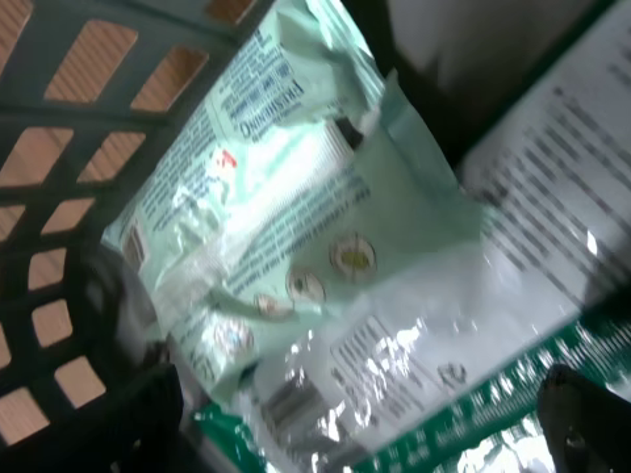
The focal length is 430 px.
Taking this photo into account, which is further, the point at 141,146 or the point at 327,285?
the point at 141,146

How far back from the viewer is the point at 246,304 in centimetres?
13.6

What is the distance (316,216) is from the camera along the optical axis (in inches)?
4.56

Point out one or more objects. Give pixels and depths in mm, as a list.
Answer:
- pale green pouch (314, 250): 119 mm

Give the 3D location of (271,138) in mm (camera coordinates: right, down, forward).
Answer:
(-11, -26, 115)

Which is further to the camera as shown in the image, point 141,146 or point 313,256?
point 141,146

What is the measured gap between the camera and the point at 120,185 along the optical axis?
15.8cm

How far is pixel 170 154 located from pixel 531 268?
111 millimetres

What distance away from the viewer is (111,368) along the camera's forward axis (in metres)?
0.195

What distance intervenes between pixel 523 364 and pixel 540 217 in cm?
4.1

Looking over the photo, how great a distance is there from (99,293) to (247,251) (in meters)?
0.100

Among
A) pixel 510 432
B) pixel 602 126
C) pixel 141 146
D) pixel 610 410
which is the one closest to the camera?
pixel 610 410

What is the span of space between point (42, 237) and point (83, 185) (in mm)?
30

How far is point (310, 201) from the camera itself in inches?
4.54

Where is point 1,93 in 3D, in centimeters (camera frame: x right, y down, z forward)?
(-6.9, -3.2, 10.2)

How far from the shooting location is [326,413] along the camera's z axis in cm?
14.5

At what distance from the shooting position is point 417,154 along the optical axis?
105 mm

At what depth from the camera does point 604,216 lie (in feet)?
0.315
